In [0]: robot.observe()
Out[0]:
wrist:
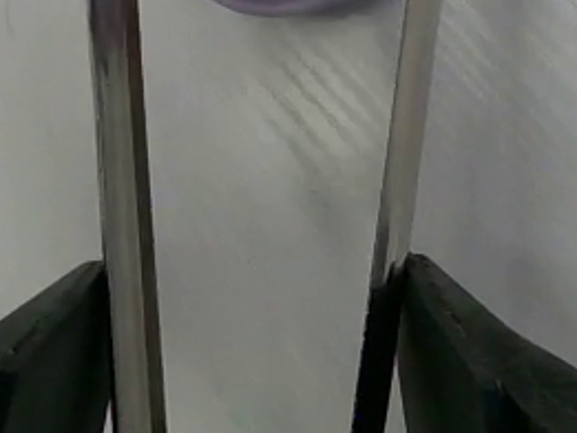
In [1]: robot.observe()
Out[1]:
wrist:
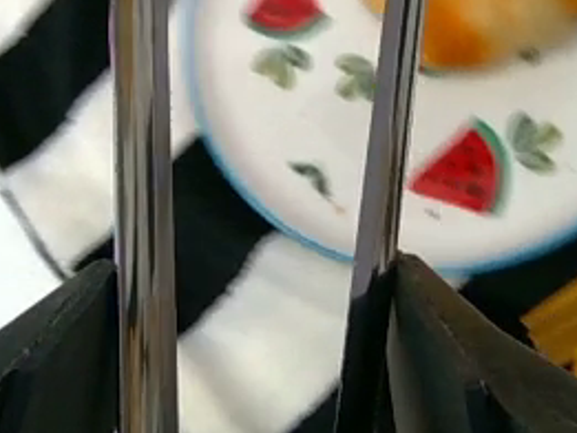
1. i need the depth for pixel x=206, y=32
366 mm
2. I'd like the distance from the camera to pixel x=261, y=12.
360 mm
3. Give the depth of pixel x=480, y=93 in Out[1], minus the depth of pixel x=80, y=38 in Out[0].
90 mm
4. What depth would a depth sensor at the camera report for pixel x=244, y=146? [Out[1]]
355 mm
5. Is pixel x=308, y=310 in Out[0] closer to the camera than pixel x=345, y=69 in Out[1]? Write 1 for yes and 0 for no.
1
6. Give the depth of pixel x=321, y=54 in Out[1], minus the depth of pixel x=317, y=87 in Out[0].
146 mm
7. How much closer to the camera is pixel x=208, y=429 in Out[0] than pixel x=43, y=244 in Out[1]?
165 mm
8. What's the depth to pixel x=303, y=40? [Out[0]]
204 mm
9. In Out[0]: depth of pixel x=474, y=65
187 mm
